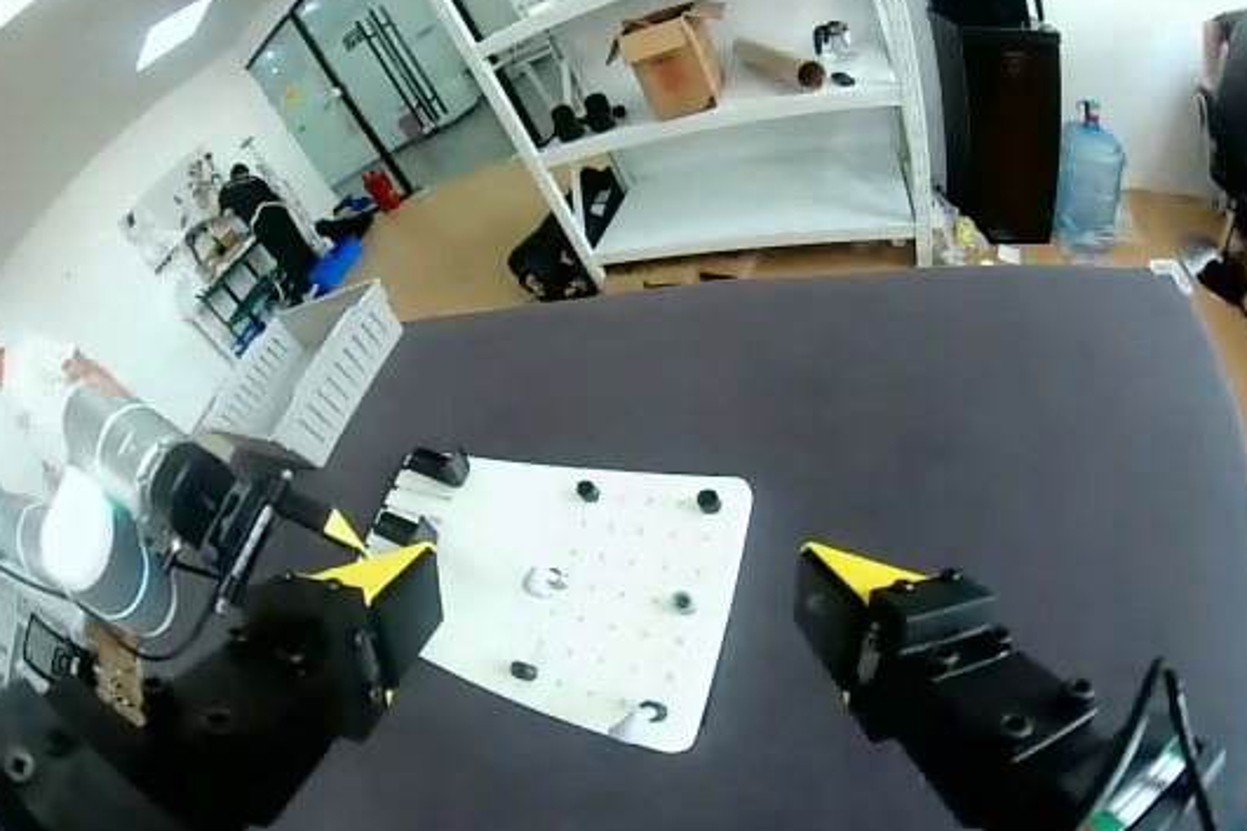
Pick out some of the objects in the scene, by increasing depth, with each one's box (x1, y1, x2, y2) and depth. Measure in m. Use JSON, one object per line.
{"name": "white pegboard", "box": [385, 458, 751, 754], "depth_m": 0.266}
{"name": "white plastic bin", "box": [202, 279, 402, 467], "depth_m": 0.647}
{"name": "cardboard box", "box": [606, 0, 726, 120], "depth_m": 1.036}
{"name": "cardboard tube", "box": [733, 38, 827, 92], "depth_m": 1.048}
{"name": "white metal shelf", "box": [538, 52, 902, 167], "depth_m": 1.120}
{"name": "white metal shelf", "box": [596, 153, 916, 265], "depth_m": 1.379}
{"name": "red fire extinguisher", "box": [362, 169, 404, 211], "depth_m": 3.842}

